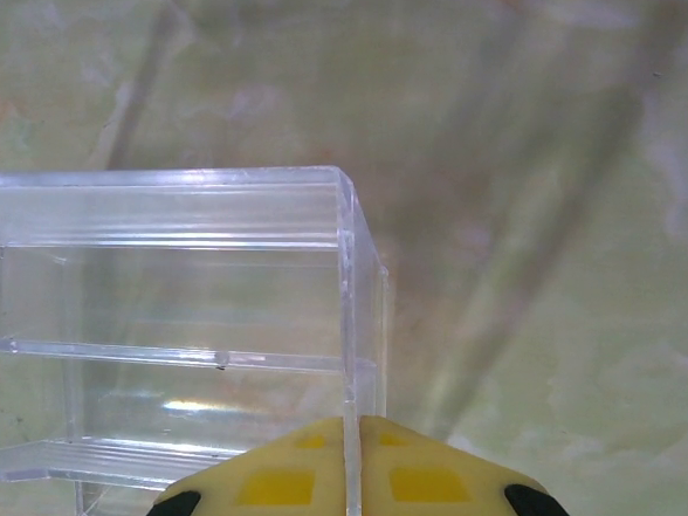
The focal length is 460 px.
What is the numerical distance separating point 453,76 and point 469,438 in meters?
0.11

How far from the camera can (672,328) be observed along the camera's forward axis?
128 millimetres

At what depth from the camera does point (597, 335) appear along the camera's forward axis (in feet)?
0.43

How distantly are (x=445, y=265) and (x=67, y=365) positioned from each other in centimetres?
13.3

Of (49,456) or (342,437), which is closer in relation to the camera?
(342,437)

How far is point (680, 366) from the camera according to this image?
0.13 m

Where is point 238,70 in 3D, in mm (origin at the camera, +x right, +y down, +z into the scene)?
(-33, -58, 141)

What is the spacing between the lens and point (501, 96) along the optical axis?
0.13 metres

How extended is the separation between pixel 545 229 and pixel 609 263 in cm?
2.0

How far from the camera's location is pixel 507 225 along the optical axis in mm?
132

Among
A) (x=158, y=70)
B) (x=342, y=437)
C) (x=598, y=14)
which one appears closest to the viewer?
(x=342, y=437)

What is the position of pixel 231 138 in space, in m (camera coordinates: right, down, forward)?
(-0.035, -0.037, 0.143)

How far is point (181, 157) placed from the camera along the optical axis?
0.15 metres

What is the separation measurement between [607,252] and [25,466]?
0.20 meters

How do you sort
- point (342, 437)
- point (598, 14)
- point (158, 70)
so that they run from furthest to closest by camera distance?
point (158, 70), point (598, 14), point (342, 437)

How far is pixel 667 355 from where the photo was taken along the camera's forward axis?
0.13m

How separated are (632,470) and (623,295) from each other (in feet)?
0.17

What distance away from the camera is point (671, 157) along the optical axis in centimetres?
12.5

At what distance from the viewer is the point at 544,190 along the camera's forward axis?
0.428ft

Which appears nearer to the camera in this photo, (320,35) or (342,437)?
(342,437)

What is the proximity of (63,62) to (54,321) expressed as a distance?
8.7cm

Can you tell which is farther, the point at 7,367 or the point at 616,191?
the point at 7,367

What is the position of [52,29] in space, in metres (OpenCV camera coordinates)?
(-0.097, -0.076, 0.150)
